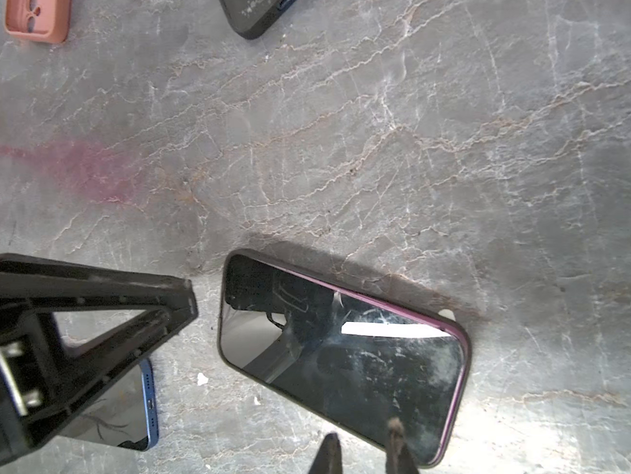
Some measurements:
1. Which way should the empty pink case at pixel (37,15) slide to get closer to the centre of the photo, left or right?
right
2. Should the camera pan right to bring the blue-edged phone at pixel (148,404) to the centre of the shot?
no
